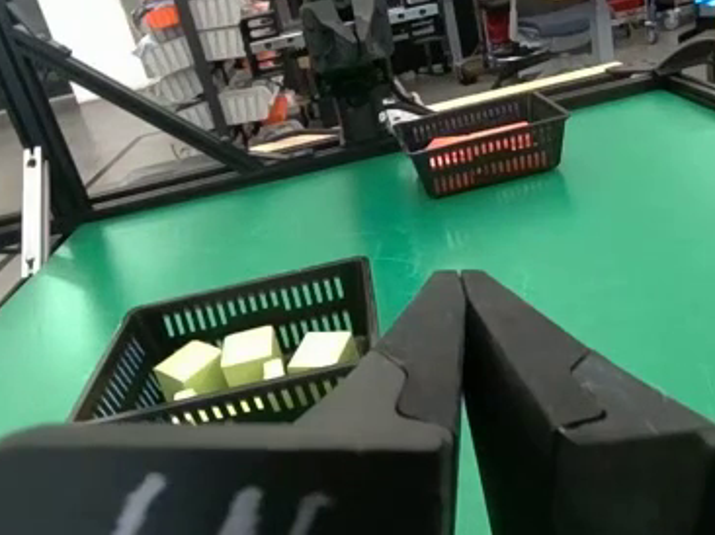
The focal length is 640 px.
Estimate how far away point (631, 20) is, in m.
4.802
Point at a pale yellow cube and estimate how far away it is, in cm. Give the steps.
Position in the image: (251, 348)
Opposite edges: (222, 363), (280, 349)
Span in pixels = √((280 − 222)² + (363 − 349)²) = 60 px
Physical span ≈ 3.3 cm
Depth = focal length × physical span / span in pixels = 640 × 3.3 / 60 = 35.2 cm
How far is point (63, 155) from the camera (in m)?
0.708
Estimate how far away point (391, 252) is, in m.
0.511
